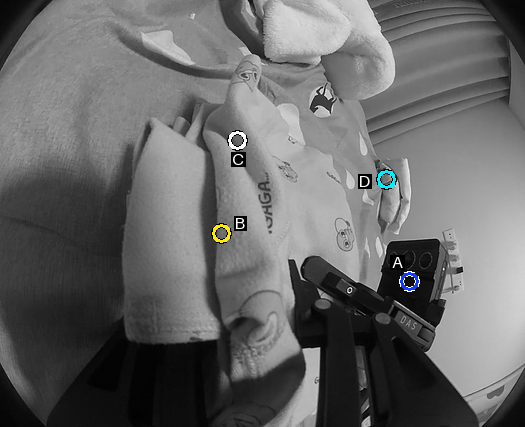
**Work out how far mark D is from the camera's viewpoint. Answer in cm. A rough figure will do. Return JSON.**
{"answer_cm": 58}

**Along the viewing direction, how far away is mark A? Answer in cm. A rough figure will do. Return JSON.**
{"answer_cm": 16}

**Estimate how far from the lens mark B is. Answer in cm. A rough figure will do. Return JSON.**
{"answer_cm": 7}

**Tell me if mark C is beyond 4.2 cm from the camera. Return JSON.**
{"answer": true}

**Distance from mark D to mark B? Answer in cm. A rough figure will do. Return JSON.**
{"answer_cm": 68}

